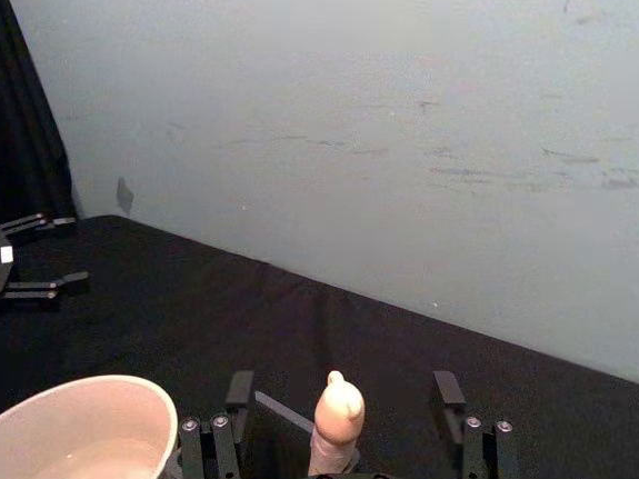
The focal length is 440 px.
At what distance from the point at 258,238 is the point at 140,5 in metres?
0.35

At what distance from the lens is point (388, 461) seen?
0.31 m

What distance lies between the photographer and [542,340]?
15.79 inches

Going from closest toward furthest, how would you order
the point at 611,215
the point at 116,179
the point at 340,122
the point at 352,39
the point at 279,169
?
1. the point at 611,215
2. the point at 352,39
3. the point at 340,122
4. the point at 279,169
5. the point at 116,179

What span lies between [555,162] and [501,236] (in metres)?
0.08

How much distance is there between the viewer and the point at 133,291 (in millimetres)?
568

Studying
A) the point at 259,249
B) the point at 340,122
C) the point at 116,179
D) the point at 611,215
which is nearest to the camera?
the point at 611,215

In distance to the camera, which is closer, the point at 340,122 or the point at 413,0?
the point at 413,0

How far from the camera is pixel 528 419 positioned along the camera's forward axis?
1.079ft

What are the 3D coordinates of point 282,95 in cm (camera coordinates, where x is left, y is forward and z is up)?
(4.1, 49.3, 16.2)

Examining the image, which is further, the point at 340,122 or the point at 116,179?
the point at 116,179

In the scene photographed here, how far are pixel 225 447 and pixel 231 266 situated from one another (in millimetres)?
496

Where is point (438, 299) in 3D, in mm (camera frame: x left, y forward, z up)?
(-125, 458, -63)

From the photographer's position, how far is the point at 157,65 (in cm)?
61.5

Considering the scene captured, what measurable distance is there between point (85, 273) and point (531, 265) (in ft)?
1.26

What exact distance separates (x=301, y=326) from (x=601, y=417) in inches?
10.79

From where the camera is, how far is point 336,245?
20.60 inches

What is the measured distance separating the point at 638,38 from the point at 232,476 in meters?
0.35

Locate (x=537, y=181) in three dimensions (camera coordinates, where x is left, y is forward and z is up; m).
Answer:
(-0.178, 0.356, 0.047)

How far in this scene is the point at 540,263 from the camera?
37.8 cm

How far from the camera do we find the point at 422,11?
1.198 ft

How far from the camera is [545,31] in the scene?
31.6 cm

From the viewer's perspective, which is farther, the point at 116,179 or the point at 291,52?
the point at 116,179
